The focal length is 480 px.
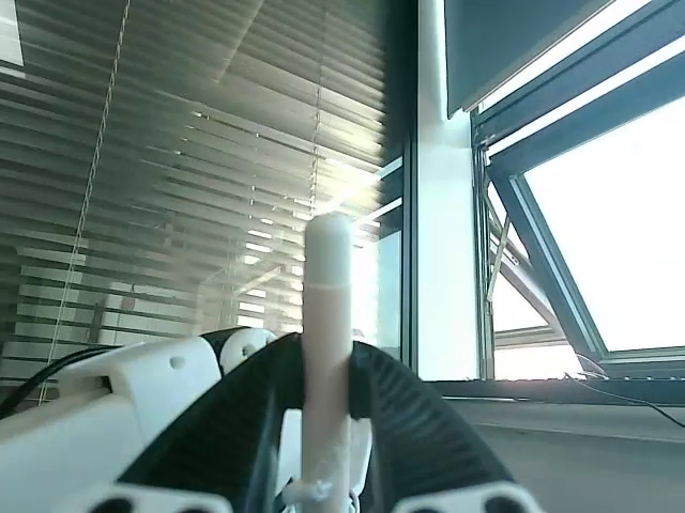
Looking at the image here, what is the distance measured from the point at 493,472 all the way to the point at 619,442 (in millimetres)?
473

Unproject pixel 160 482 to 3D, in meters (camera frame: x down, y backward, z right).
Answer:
(0.037, -0.080, -0.032)

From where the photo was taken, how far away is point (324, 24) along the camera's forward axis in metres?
0.904

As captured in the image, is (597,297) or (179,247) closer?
(179,247)

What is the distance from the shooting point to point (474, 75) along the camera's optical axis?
836 millimetres

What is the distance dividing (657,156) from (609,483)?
1.629 ft

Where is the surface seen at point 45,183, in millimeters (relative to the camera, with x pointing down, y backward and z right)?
(-96, -632, -405)

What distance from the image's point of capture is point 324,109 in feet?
2.819

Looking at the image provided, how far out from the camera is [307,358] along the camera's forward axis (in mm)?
122

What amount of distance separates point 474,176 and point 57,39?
2.267 ft

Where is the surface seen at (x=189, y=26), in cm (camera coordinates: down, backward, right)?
(-37.1, -77.8, -26.6)

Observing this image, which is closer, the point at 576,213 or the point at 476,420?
the point at 476,420

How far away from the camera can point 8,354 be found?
572 millimetres

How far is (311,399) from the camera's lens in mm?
123

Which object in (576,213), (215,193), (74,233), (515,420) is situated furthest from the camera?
(576,213)

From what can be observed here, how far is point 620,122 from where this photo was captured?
0.763 m

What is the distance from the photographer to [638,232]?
774 millimetres

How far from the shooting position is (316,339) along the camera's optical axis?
12.2cm

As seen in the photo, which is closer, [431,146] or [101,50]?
[101,50]

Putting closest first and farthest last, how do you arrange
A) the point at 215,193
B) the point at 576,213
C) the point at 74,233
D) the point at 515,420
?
the point at 515,420, the point at 74,233, the point at 215,193, the point at 576,213

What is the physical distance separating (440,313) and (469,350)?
0.077m

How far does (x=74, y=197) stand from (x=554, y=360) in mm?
813

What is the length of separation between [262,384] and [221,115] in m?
0.733
